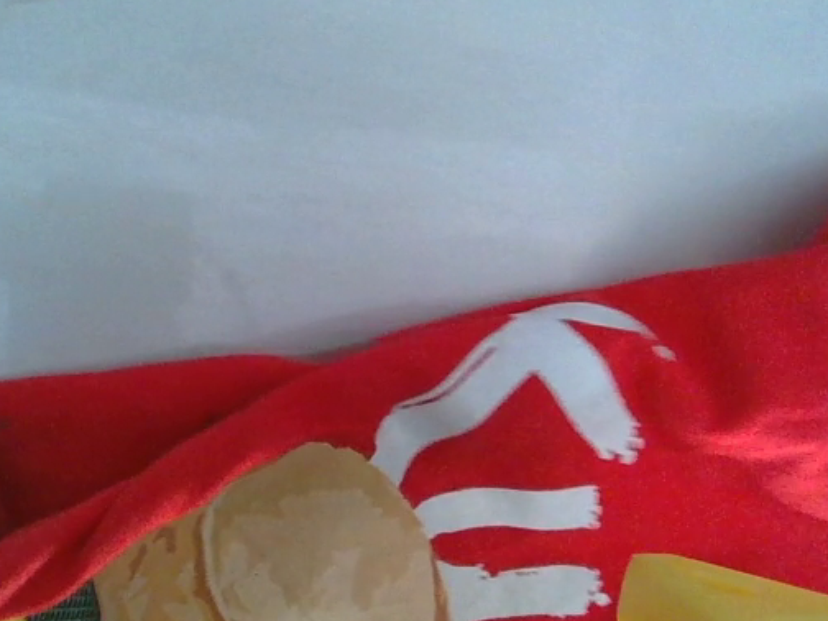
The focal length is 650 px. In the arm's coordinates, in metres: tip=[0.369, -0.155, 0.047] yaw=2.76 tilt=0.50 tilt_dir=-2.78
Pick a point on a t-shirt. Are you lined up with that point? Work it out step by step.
T-shirt: pixel (373, 542)
Spot straight below the gripper: (343, 576)
Error right in the image ≈ 0.006 m
Error up in the image ≈ 0.004 m
Image right, in the arm's axes = (cos(yaw), sin(yaw)) = (cos(2.76), sin(2.76)) = (-0.928, 0.372)
Image up, in the arm's axes = (-sin(yaw), cos(yaw)) = (-0.372, -0.928)
Move = error right × image right + error up × image up = 0.006 × (-0.928, 0.372) + 0.004 × (-0.372, -0.928) = (-0.007, -0.001) m
New position = tip + move = (0.369, -0.155) + (-0.007, -0.001) = (0.362, -0.156) m
Distance to move = √((-0.007)² + (-0.001)²) = 0.007 m
Lined up (within 0.02 m)? 0.007 < 0.02, so yes
